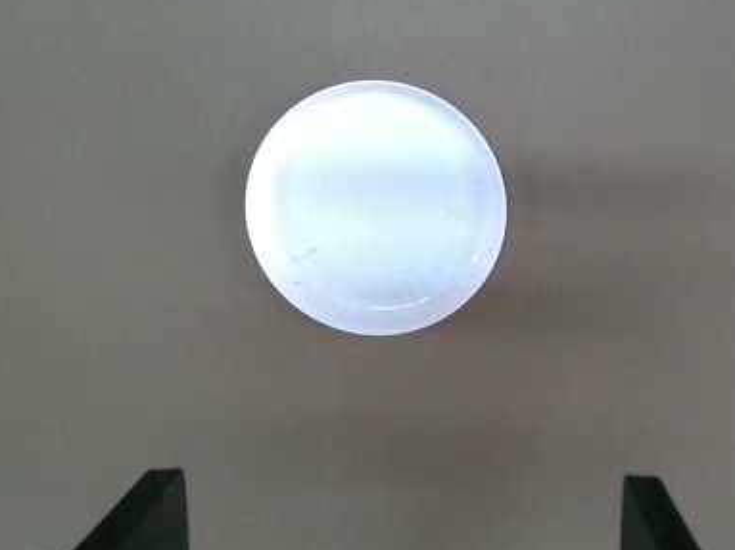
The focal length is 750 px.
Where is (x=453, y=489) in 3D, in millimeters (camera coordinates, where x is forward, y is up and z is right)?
(605, -172, 70)

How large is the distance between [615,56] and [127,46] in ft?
1.124

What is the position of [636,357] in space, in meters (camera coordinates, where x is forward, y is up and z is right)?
(0.555, -0.064, 0.206)

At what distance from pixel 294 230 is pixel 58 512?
0.315m

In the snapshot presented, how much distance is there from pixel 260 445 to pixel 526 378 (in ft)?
0.714

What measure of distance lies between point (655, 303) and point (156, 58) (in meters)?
0.405

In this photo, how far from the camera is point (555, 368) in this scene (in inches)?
22.27

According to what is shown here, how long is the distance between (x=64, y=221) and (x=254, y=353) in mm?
171

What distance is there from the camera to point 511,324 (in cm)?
56.0

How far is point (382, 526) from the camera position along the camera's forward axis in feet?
2.039

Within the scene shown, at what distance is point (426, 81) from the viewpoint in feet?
1.692

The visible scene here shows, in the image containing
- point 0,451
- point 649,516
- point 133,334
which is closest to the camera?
point 649,516

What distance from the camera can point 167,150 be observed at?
21.77 inches

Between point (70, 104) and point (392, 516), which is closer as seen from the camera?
point (70, 104)

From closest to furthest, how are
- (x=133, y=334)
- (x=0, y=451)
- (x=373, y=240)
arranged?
1. (x=373, y=240)
2. (x=133, y=334)
3. (x=0, y=451)

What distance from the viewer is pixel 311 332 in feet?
1.905

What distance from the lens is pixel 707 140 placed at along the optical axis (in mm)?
503

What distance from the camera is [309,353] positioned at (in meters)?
0.586

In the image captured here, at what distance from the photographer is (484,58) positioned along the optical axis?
50.6 centimetres

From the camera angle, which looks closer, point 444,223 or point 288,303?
point 444,223

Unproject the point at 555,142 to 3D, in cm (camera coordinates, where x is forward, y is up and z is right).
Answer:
(51.7, 9.5, 13.5)

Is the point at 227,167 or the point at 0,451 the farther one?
the point at 0,451

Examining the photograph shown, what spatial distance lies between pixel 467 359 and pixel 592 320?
0.327 feet
